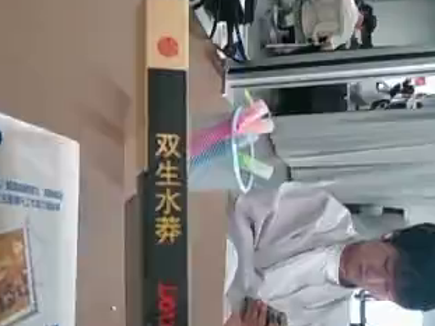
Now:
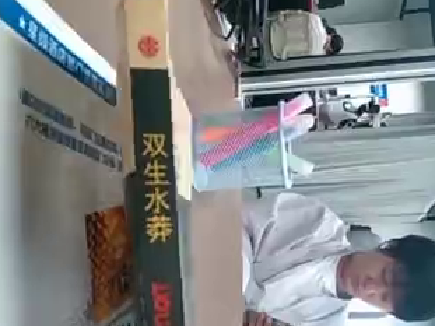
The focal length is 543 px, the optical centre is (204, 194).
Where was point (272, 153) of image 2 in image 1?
[226, 158]
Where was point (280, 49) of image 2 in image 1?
[311, 29]
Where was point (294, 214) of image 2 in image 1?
[295, 204]
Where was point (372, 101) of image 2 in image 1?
[407, 81]
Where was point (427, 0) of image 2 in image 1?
out of view
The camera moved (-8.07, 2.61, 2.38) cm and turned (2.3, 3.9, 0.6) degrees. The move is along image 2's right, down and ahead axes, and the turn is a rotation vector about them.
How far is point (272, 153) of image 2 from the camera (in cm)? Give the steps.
In image 1: (226, 158)
Lens distortion: small
Without the rotation = (226, 158) rotated by (-2.3, -3.9, -0.6) degrees = (189, 180)
Disparity in x = 189 - 272 = -83 px
Pixels from centre = 189 - 204 = -15 px
Depth = (focal length * move right - pixels from centre * move ahead) / disparity = (543 * (-8.07) - (-15) * 2.38) / (-83) = (-4382.01 - (-35.7)) / (-83) = -4346.31 / (-83) = 52.4 cm
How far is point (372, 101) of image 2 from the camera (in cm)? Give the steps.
In image 1: (407, 81)
Lens distortion: small
Without the rotation = (407, 81) rotated by (-2.3, -3.9, -0.6) degrees = (363, 104)
Disparity in x = 363 - 372 = -9 px, too small to triangulate
Depth ≈ 603.6 cm
